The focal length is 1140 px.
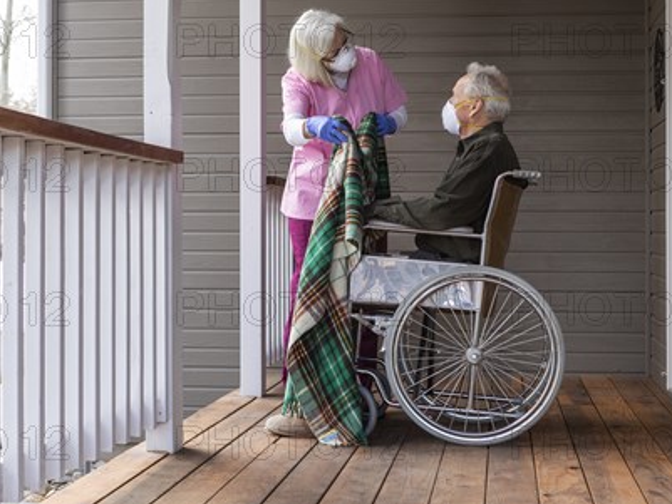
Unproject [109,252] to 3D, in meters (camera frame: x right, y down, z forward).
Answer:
(-0.61, 0.00, 3.10)

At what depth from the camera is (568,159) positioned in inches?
234

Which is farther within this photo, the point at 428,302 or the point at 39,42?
the point at 39,42

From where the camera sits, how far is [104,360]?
3.13 metres

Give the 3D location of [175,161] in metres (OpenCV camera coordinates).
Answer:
(-0.51, -0.28, 3.59)

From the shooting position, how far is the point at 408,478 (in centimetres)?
330

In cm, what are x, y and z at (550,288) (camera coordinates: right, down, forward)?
(113, 19, 602)

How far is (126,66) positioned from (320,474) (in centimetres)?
370

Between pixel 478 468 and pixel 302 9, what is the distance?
3372 mm

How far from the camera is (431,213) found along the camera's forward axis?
3.80m

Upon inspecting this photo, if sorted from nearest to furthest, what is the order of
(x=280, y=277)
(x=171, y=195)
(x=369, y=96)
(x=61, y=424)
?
(x=61, y=424) → (x=171, y=195) → (x=369, y=96) → (x=280, y=277)

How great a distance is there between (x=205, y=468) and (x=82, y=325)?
703 millimetres

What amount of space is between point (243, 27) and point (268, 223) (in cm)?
103

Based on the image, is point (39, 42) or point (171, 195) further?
point (39, 42)

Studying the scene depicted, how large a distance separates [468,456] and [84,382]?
130 cm

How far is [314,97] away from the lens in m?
4.24

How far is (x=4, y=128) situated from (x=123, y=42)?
4.20 m

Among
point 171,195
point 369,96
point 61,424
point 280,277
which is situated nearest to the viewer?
point 61,424

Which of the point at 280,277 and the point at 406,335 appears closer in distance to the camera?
the point at 406,335

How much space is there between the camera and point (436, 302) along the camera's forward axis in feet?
12.4

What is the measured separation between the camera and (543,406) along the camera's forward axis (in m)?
3.73

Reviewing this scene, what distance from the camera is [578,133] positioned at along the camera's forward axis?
5.94 metres

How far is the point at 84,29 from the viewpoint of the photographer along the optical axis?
6442mm
